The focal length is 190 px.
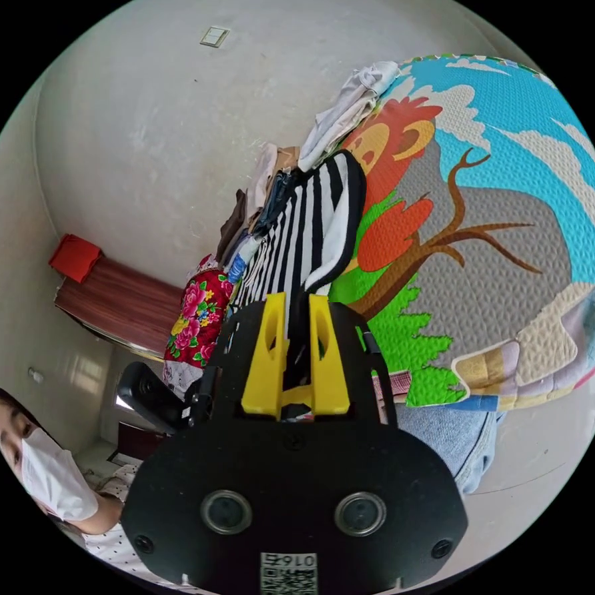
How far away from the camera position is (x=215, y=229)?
4.173 ft

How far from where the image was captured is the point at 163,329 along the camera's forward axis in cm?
156.3

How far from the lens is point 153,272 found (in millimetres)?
1640

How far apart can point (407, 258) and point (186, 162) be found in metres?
1.29

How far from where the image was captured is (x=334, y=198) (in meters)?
0.34

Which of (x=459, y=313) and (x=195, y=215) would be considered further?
(x=195, y=215)

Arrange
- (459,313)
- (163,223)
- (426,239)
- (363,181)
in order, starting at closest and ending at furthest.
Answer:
(459,313) → (426,239) → (363,181) → (163,223)

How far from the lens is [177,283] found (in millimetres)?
1795

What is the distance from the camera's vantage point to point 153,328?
4.966 ft

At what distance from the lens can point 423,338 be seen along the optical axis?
134 mm

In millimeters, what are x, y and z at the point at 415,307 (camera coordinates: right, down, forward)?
(105, 9, 149)

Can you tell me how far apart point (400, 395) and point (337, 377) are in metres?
0.11

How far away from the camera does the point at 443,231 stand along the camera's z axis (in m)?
0.14

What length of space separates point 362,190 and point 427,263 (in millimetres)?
178

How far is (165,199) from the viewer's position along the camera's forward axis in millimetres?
1034

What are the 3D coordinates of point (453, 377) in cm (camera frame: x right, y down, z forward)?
(11.3, 5.8, 10.2)

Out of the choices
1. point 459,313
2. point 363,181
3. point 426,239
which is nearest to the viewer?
point 459,313

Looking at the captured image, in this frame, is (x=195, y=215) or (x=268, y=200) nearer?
(x=268, y=200)

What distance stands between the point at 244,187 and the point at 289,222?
0.66m

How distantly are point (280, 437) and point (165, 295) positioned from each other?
7.079ft

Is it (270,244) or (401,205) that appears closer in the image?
(401,205)

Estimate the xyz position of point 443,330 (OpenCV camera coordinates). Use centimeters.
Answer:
(11.4, 2.6, 12.1)

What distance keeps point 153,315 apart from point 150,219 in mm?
937
